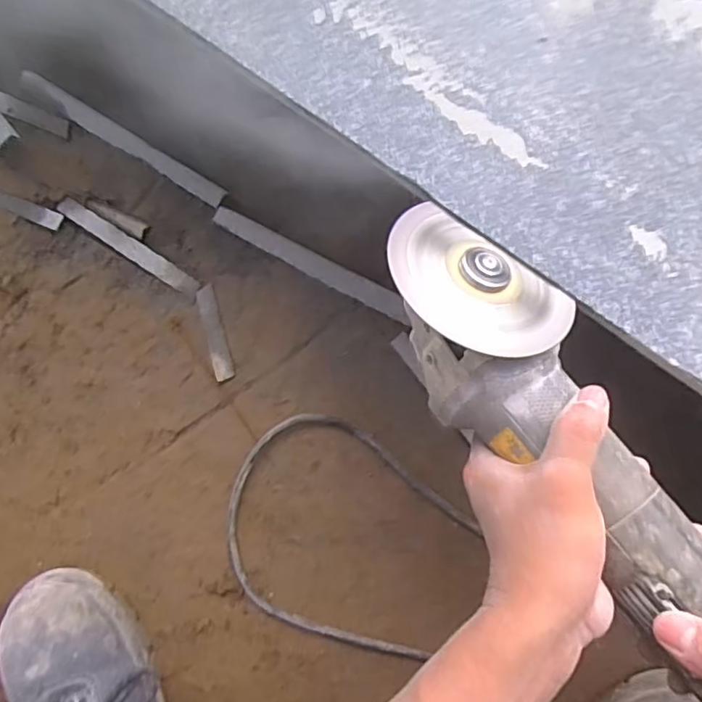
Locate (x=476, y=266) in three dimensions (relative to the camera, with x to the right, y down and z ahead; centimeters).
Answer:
(6.7, -4.5, 31.1)

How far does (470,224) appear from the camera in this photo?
0.33 metres

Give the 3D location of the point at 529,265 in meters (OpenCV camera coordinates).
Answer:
(0.101, -0.048, 0.326)

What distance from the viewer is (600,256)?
0.32 metres

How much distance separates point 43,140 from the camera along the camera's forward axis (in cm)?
58.0

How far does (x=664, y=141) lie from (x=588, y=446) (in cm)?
18.4

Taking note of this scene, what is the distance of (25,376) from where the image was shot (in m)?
0.58

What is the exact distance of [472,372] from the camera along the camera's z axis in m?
0.31

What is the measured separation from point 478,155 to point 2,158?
50.9 centimetres

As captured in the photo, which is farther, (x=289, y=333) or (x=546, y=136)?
(x=289, y=333)

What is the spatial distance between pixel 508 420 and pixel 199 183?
1.311 ft

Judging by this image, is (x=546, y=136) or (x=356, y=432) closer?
(x=546, y=136)

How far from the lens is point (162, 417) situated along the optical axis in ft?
1.77

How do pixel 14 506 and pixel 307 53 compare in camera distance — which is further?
pixel 14 506

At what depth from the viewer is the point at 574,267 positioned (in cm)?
32.4

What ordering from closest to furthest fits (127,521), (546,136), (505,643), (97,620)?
(505,643) → (546,136) → (97,620) → (127,521)

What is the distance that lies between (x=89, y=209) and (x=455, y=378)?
0.45 meters

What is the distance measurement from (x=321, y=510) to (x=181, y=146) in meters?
0.37

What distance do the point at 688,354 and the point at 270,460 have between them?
34.0cm

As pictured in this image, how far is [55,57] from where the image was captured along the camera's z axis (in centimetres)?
58.2

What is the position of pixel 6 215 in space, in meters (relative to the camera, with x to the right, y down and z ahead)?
(-0.355, -0.139, 0.597)

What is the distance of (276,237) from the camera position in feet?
1.82

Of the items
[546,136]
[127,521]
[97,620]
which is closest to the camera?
[546,136]
